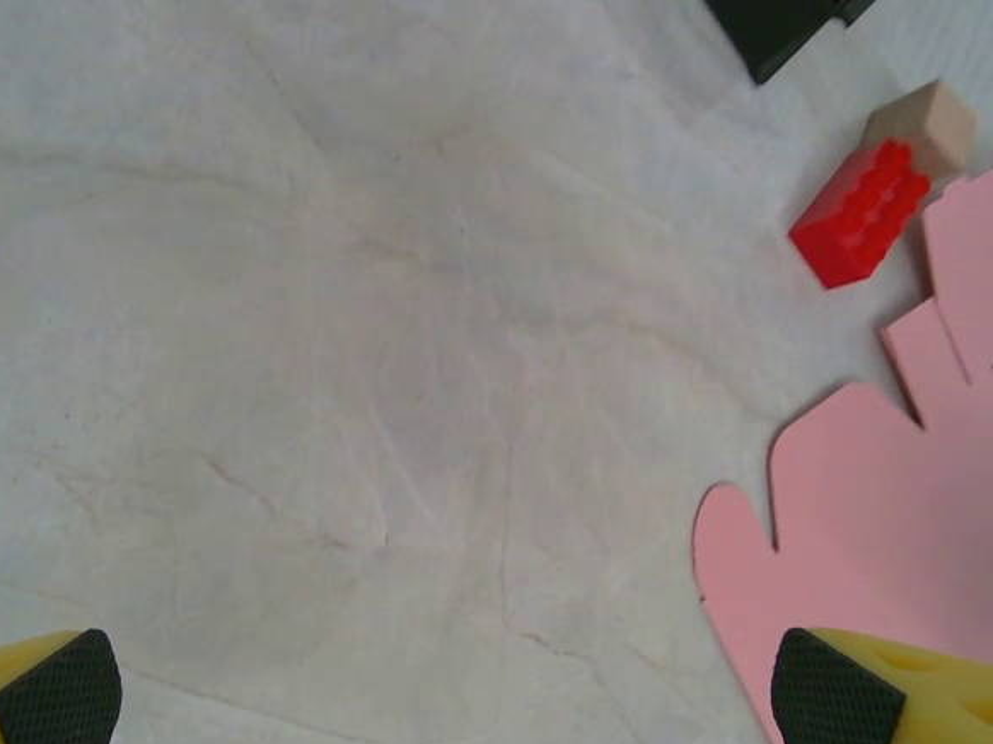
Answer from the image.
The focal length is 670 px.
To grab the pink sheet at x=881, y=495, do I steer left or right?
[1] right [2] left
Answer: 1
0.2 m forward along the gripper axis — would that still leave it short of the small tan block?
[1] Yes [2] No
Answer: 1
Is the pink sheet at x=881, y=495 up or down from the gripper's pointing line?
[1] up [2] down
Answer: 2
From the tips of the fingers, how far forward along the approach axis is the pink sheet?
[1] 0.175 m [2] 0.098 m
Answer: 1
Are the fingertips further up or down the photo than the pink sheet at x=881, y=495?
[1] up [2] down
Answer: 2
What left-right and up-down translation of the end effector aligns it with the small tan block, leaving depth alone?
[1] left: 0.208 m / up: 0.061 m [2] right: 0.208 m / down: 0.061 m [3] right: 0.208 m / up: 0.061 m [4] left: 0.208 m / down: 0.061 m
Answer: 3
